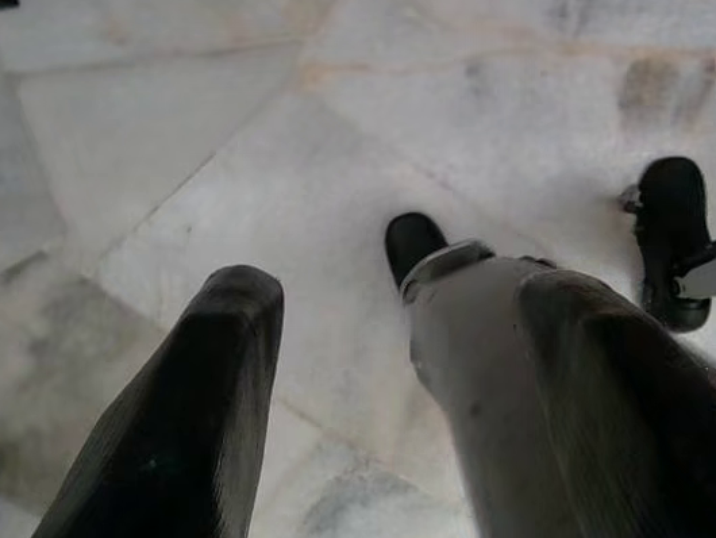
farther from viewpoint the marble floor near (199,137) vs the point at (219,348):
The marble floor near (199,137)
